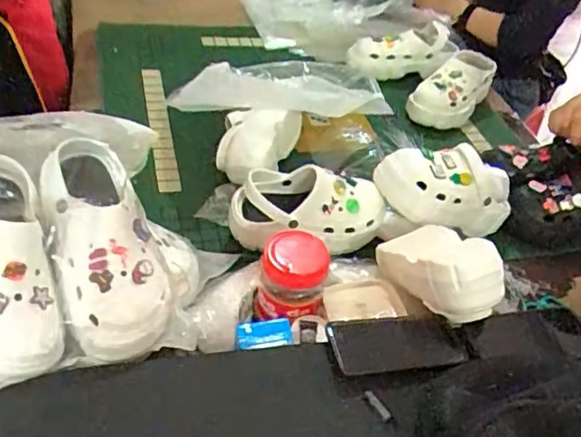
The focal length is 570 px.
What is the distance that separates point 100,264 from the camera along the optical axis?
615 millimetres

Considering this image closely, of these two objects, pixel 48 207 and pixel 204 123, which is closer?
pixel 48 207

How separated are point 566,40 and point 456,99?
604 millimetres

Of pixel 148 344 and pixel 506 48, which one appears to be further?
pixel 506 48

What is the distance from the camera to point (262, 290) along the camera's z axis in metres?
0.762

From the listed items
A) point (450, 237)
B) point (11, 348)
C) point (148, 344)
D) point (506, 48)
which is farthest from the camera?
point (506, 48)

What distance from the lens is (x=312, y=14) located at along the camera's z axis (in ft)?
4.079

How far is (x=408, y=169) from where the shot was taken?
0.849 metres

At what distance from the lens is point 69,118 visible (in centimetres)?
69.7

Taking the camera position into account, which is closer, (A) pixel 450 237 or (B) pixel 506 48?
(A) pixel 450 237

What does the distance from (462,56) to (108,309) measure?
0.940 m

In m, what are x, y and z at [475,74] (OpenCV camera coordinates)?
(0.397, -0.308, 1.213)

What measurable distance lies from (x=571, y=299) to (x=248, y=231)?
523 mm

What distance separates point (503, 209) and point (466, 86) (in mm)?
383

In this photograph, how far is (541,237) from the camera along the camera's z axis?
3.304 feet

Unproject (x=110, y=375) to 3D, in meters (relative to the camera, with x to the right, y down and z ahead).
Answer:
(-0.195, 0.170, 0.614)

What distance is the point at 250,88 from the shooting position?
2.963ft

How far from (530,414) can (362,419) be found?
16.7 centimetres

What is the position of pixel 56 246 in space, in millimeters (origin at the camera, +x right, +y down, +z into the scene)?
(-258, 31, 624)

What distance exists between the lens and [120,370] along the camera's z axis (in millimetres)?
619

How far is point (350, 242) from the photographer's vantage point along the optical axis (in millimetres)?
884

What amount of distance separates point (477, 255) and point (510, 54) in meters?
0.938

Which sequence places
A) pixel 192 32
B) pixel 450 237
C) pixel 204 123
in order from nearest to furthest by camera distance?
pixel 450 237, pixel 204 123, pixel 192 32
